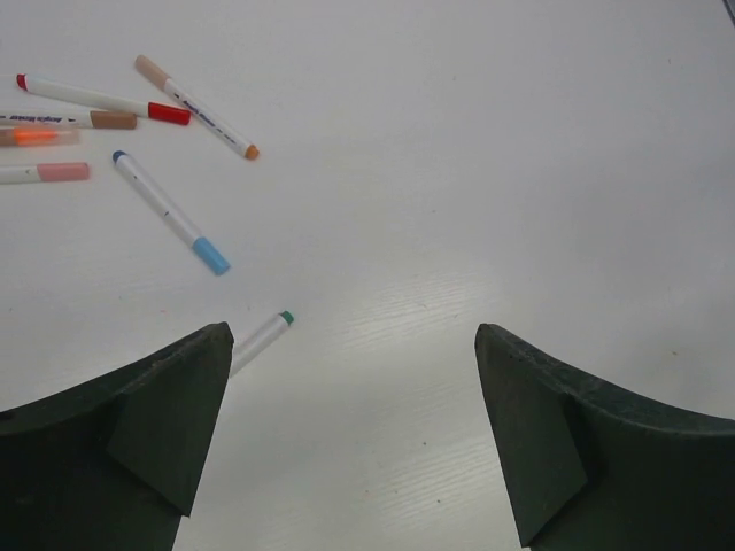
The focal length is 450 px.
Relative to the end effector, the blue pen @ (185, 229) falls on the left.
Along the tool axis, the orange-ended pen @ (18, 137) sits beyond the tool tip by 21 cm.
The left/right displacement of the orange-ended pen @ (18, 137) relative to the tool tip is 25 cm to the left.
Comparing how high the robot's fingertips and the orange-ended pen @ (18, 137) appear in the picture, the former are lower.
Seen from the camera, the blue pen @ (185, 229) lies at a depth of 34 cm.
